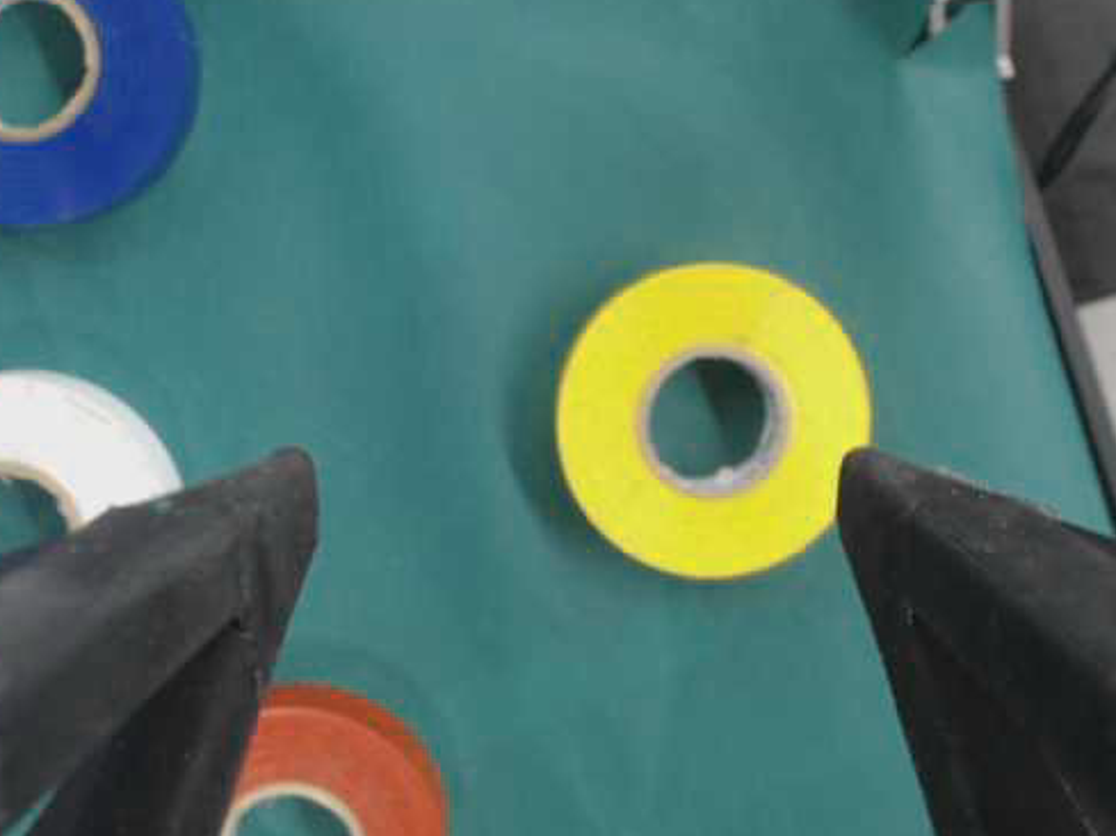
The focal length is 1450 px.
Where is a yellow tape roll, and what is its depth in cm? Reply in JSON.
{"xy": [740, 521], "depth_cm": 34.8}
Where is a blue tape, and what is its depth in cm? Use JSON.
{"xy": [81, 170], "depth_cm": 33.1}
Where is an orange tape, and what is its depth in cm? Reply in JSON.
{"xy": [336, 750], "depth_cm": 34.9}
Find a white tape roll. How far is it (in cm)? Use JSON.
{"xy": [51, 430], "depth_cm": 33.6}
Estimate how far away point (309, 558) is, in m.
0.165
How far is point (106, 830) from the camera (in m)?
0.128
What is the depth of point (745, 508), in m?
0.348
